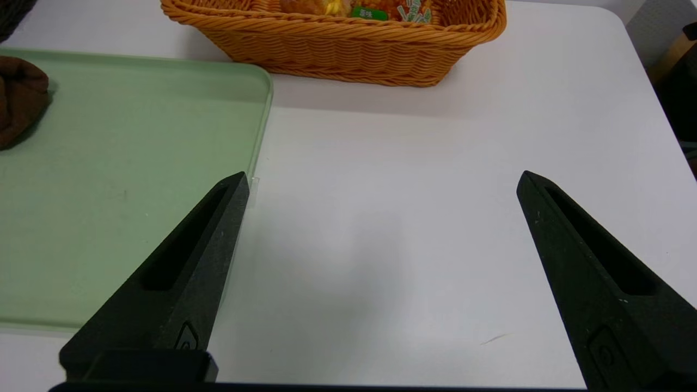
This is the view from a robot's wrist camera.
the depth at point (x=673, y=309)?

~6.8 cm

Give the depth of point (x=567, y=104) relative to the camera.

~36.6 cm

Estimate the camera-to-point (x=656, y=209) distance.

~30.6 cm

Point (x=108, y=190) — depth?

~30.2 cm

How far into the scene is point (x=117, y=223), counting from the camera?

~28.7 cm

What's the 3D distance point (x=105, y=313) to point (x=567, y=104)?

~42.2 cm

